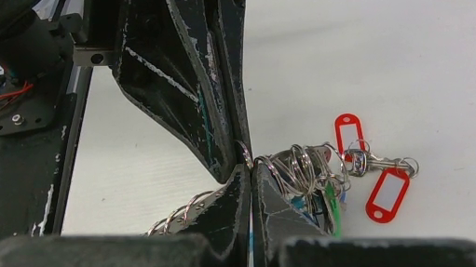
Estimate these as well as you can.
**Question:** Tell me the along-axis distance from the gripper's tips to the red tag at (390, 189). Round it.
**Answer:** roughly 6 cm

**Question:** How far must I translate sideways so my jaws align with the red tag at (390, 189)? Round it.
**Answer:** 10 cm right

